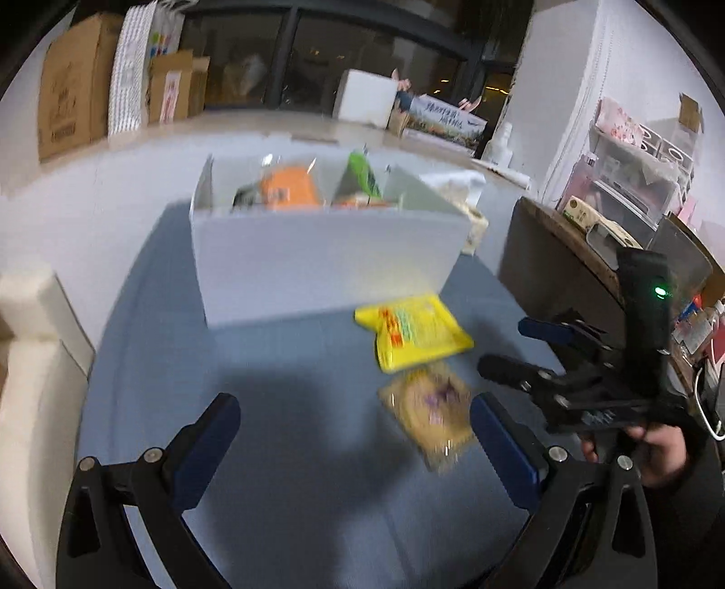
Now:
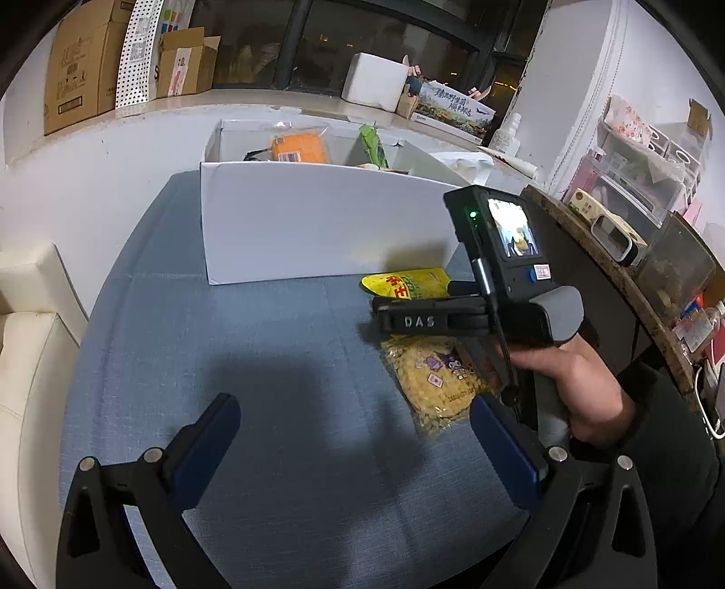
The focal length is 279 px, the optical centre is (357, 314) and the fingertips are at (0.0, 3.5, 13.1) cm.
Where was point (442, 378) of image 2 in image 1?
[442, 417]
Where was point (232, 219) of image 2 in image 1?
[226, 267]
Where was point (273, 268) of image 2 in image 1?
[269, 307]
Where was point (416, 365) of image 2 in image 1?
[416, 406]
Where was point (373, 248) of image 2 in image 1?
[365, 282]
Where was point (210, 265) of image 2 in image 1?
[208, 308]
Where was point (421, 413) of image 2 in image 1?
[424, 452]
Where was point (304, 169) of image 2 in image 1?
[293, 216]
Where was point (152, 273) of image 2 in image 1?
[152, 313]
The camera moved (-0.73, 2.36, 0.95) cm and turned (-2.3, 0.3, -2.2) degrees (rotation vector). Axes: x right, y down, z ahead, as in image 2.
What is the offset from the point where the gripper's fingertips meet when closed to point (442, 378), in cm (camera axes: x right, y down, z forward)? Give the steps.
In image 1: (442, 417)
Lens distortion: too large to triangulate
Depth ≈ 21.5 cm
Right of the camera ≈ 6.9 cm
Down from the camera ≈ 5.2 cm
From the fingertips = (right, down, depth) − fingertips = (6.9, 5.2, 21.5) − (0.0, 3.5, 13.1) = (6.9, 1.7, 8.4) cm
Between the fingers? no
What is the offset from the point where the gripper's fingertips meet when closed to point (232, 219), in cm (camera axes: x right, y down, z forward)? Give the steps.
In image 1: (226, 267)
Lens distortion: too large to triangulate
Depth ≈ 19.9 cm
Right of the camera ≈ -10.0 cm
Down from the camera ≈ -7.6 cm
From the fingertips = (right, down, depth) − fingertips = (-10.0, -7.6, 19.9) − (0.0, 3.5, 13.1) = (-10.0, -11.1, 6.8) cm
Between the fingers? no
